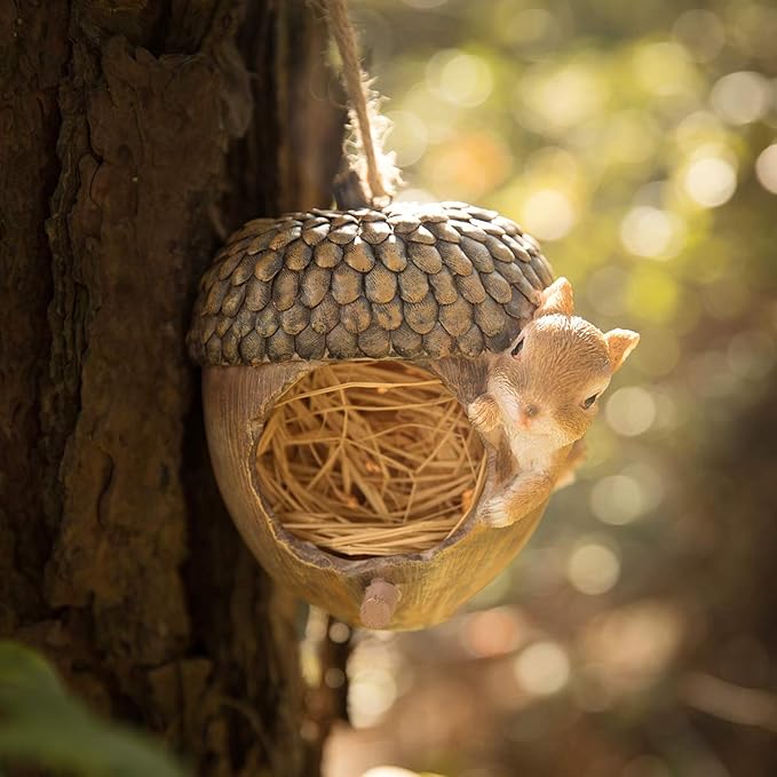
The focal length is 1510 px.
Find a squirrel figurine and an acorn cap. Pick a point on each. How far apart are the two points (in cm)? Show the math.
Squirrel figurine: pixel (545, 399), depth ≈ 63.1 cm
Acorn cap: pixel (366, 285), depth ≈ 64.6 cm
Difference across the image ≈ 8.9 cm
Depth difference = 64.6 - 63.1 = 1.5 cm
Straight-line distance = √(difference across the image² + depth difference²) = √(8.9² + 1.5²) = 9.0 cm
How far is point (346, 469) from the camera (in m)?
0.734
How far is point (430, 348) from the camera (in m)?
0.640
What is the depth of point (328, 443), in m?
0.739
